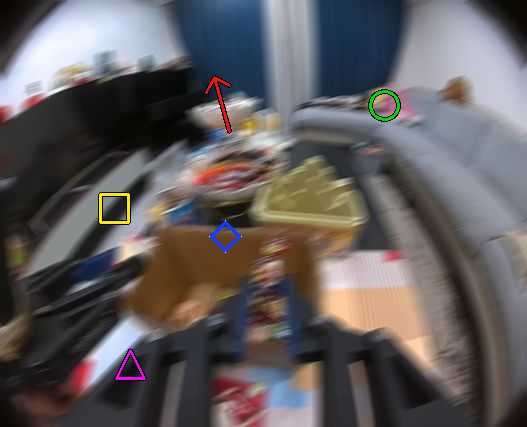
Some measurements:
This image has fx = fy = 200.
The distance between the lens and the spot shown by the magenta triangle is 5 cm.
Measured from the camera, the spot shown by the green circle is 167 cm away.
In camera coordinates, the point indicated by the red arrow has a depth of 193 cm.
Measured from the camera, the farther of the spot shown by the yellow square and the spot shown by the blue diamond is the spot shown by the yellow square.
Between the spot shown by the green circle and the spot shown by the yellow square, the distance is 273 cm.
